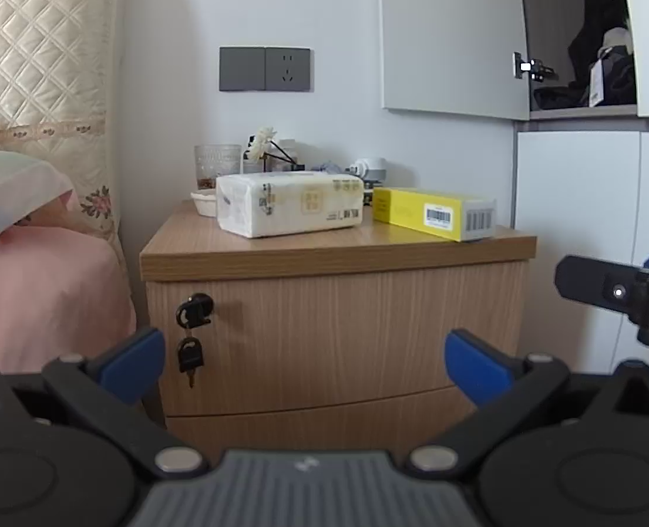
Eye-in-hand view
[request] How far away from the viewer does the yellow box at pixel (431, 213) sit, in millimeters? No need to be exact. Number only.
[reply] 431
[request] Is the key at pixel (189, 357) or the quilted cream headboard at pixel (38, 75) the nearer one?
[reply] key
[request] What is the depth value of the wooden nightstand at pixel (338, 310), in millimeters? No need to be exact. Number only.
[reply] 402
